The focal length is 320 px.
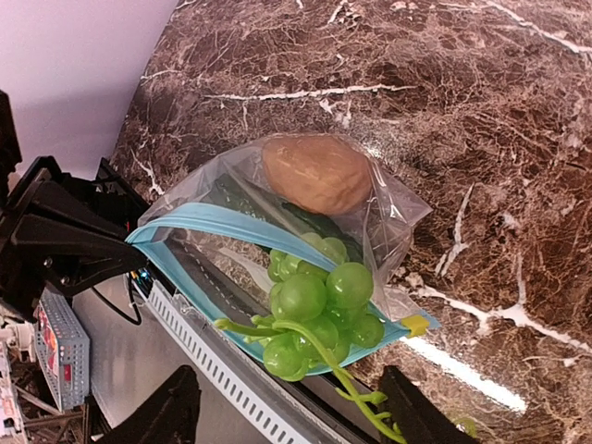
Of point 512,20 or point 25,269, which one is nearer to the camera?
point 25,269

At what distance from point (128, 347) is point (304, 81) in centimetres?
48.1

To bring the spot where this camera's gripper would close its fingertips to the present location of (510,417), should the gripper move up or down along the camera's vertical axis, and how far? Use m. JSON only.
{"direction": "down", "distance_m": 0.092}

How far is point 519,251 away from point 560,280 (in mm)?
39

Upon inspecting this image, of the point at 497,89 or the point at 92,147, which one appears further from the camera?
the point at 92,147

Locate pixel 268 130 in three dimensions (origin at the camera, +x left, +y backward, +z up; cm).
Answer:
(2.0, -32.5, 9.7)

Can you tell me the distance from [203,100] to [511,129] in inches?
14.45

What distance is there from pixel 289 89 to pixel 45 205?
0.256 m

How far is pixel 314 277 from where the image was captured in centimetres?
12.6

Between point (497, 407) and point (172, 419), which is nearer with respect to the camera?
point (172, 419)

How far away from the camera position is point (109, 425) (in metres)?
0.516

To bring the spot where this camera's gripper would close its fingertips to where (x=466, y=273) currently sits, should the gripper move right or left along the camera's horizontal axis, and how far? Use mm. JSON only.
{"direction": "right", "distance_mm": 129}

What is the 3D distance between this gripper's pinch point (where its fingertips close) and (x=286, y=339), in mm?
36

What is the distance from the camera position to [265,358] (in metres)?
0.132

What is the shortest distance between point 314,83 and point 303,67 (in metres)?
0.028

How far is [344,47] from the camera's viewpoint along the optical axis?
280mm

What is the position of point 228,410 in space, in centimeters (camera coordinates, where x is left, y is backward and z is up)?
(6.8, -31.6, -21.5)

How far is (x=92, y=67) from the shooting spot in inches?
19.38

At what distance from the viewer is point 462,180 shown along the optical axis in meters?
0.209

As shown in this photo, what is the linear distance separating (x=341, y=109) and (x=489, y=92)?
0.133 m

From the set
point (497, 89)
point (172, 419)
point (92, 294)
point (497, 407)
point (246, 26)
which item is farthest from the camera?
point (92, 294)

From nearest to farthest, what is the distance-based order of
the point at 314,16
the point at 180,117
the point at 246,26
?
the point at 314,16
the point at 246,26
the point at 180,117

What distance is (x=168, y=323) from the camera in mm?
391

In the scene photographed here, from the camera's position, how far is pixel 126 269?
16.6 cm

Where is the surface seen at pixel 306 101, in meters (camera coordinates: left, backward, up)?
(-0.019, -0.300, 0.121)

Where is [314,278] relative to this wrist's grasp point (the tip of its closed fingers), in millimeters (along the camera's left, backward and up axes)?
(-11, -31, 29)

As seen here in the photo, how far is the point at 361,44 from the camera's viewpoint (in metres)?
0.269
